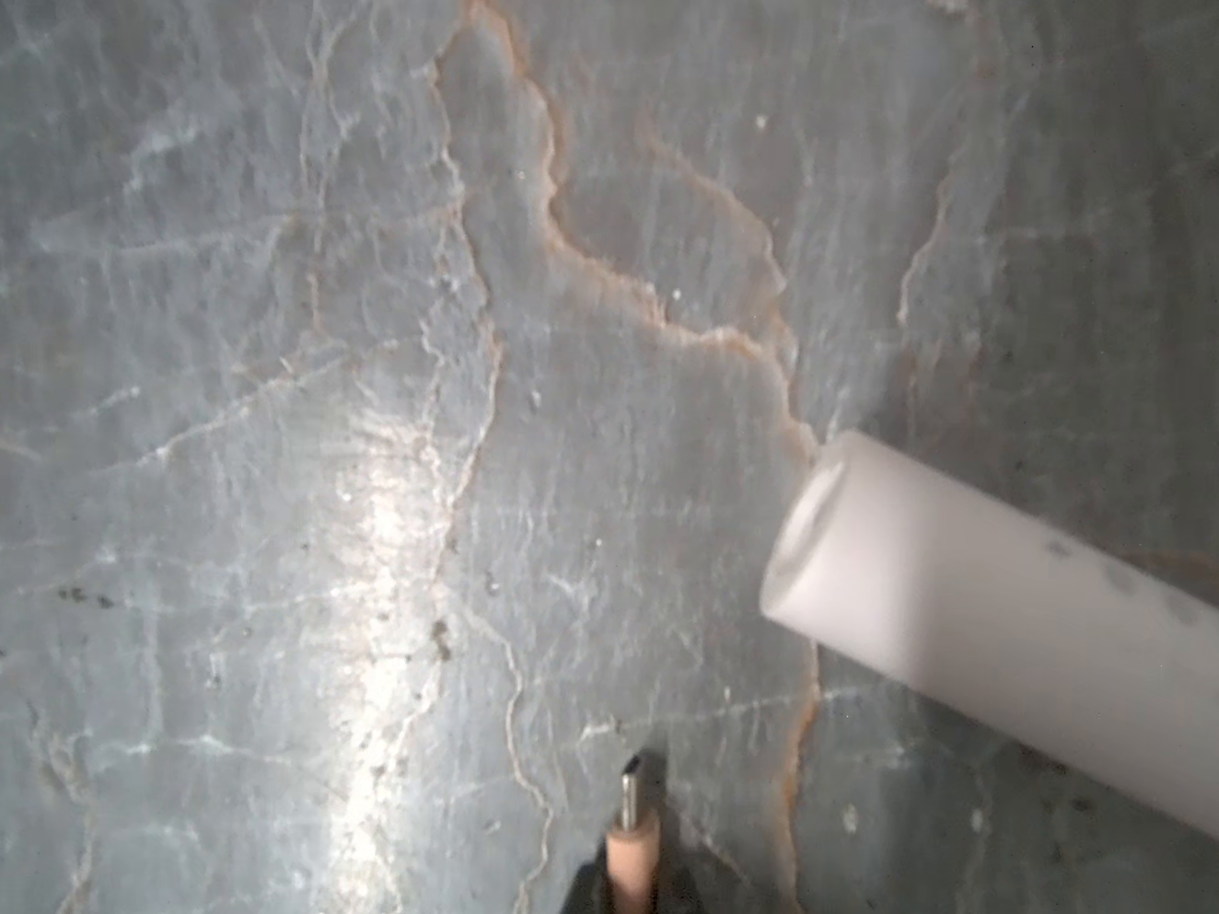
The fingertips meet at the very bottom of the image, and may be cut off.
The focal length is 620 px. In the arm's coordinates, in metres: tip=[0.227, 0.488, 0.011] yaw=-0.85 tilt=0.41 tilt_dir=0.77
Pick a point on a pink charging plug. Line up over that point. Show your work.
Pink charging plug: pixel (630, 848)
Going straight down, the gripper lands at: (645, 896)
Offset right in the picture ≈ -0.001 m
Offset up in the picture ≈ 0.012 m
Picture right, in the arm's axes = (cos(yaw), sin(yaw)) = (cos(-0.85), sin(-0.85)) = (0.660, -0.751)
Picture up, in the arm's axes = (-sin(yaw), cos(yaw)) = (0.751, 0.660)
Move = offset right * picture right + offset up * picture up = -0.001 * (0.660, -0.751) + 0.012 * (0.751, 0.660) = (0.008, 0.009) m
Target = tip + move = (0.227, 0.488) + (0.008, 0.009) = (0.235, 0.497) m
Distance to move = sqrt(0.008^2 + 0.009^2) = 0.012 m
Already lined up (within 0.02 m)? 0.012 < 0.02, so yes
